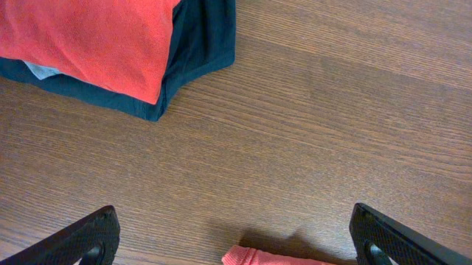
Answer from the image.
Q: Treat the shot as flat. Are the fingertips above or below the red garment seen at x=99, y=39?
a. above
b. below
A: b
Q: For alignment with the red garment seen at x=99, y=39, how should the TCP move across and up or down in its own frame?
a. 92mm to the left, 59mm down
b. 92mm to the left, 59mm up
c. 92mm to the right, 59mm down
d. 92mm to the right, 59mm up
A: b
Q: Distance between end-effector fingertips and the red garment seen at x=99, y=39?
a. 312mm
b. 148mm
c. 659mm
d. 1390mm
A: b
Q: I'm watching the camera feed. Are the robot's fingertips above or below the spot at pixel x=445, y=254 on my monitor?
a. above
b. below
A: a
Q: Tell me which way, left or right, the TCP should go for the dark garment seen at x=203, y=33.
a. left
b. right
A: a
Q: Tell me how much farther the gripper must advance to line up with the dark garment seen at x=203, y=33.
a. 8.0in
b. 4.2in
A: a
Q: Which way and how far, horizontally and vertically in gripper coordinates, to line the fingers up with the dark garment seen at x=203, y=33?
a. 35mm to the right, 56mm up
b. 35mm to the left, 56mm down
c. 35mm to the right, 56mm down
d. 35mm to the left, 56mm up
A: d
